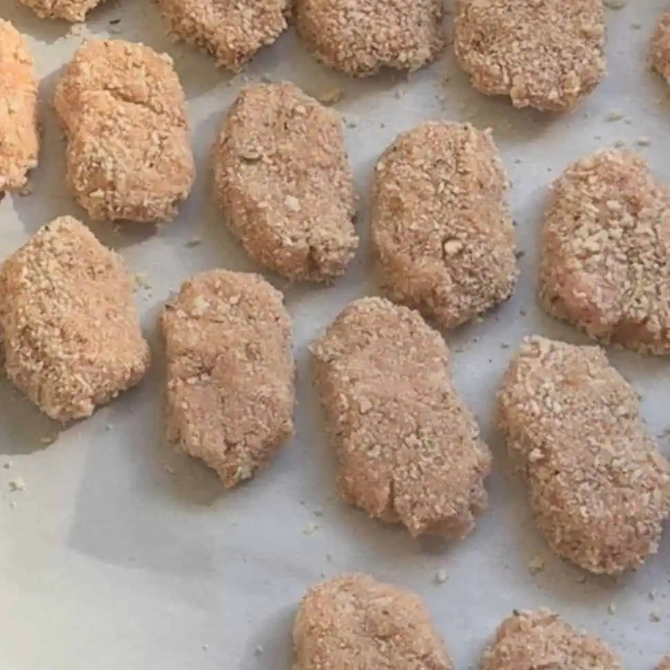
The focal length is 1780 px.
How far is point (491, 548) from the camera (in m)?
0.405
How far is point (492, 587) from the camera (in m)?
0.401
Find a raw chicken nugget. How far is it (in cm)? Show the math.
Pixel: (399, 421)
Endpoints: (352, 302), (452, 537)
Apparent span = sqrt((452 - 352)^2 + (537 - 302)^2) = 255 px
True span: about 5.8 cm
Distance from the camera = focal length * true span / apparent span = 1780 * 5.8 / 255 = 40.5 cm
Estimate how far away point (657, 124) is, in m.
0.442
